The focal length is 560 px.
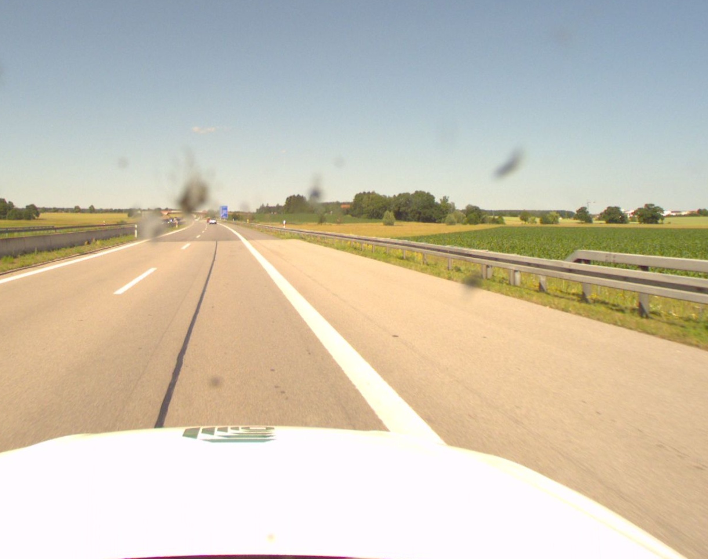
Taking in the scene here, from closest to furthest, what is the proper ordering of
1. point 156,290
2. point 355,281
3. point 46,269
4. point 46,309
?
point 46,309 → point 156,290 → point 355,281 → point 46,269

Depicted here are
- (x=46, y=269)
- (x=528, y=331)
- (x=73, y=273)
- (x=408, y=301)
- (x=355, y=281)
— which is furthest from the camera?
(x=46, y=269)

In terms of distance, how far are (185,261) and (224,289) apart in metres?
8.51

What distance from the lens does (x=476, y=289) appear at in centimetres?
1269

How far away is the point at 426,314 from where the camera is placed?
31.0 ft

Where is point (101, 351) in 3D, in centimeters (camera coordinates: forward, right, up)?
(623, -296, -87)

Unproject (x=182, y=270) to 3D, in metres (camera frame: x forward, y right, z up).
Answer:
(16.67, -5.31, 0.23)

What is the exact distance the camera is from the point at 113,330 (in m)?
7.41

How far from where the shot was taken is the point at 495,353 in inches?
269

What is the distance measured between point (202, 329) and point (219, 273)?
806cm

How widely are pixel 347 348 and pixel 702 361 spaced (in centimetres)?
356

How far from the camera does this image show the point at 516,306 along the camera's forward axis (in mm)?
10363

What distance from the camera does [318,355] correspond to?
6432 mm

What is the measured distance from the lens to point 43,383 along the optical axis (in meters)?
5.06

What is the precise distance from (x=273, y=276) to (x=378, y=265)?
4.73m

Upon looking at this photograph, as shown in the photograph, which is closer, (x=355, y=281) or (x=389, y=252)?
(x=355, y=281)

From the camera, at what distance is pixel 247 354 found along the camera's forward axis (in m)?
6.37

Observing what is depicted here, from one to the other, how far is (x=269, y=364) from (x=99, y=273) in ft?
38.1

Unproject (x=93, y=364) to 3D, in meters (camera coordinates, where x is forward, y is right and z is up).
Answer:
(5.63, -2.76, -0.92)

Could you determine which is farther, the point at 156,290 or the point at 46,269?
the point at 46,269

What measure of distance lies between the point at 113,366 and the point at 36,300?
229 inches

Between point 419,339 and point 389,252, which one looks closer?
point 419,339

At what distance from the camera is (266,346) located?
6.79m
